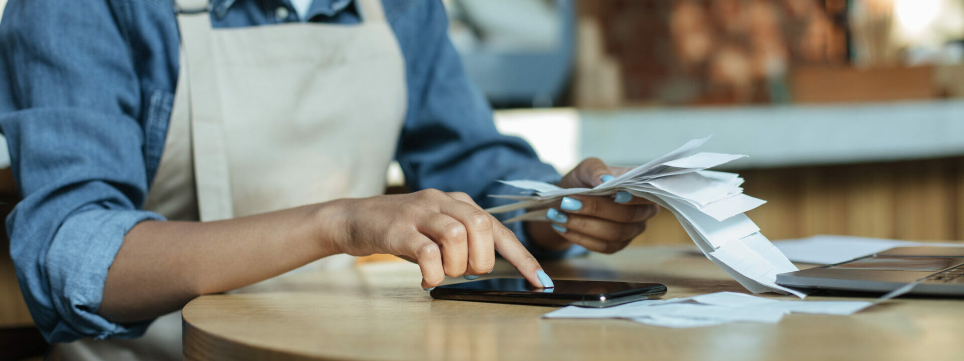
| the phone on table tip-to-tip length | 140 mm |
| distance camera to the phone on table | 675 mm |
